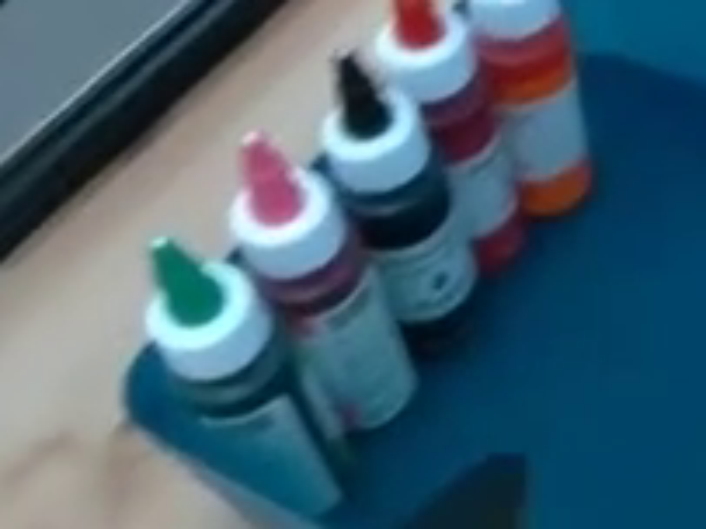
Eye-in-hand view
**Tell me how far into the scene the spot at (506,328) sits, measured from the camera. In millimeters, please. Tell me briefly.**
384 mm or so.

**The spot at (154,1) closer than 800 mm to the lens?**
No

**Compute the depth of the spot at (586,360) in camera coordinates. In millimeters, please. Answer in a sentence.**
It's about 369 mm away.

